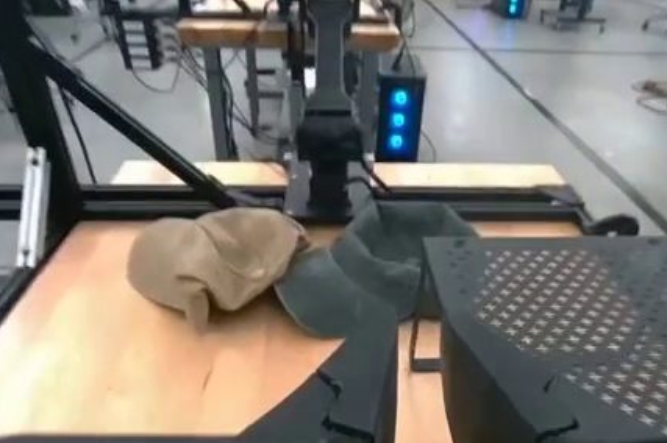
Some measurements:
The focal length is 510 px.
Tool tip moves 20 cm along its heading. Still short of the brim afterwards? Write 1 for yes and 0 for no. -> 1
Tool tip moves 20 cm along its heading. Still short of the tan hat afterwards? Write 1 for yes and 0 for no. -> 1
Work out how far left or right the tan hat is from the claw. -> left: 17.8 cm
